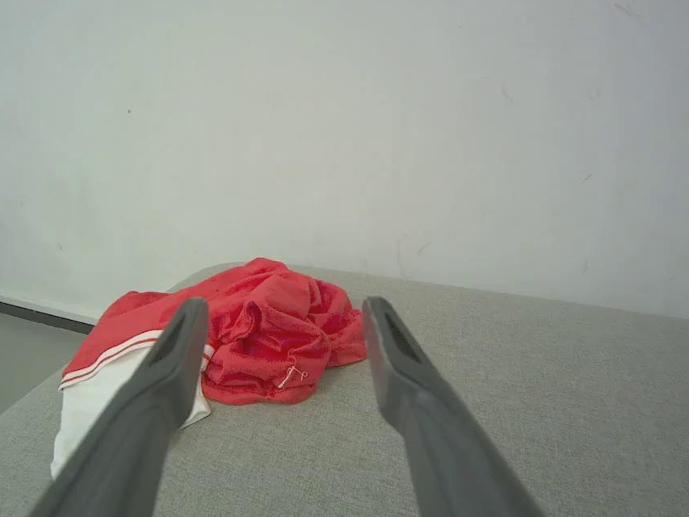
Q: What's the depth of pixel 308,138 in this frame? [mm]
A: 649 mm
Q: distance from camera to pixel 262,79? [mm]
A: 629 mm
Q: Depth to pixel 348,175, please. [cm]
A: 65.9 cm
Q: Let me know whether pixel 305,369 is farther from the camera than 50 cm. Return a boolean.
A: False
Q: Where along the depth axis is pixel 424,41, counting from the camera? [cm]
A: 55.1 cm
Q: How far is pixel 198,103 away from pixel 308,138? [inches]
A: 8.4 in
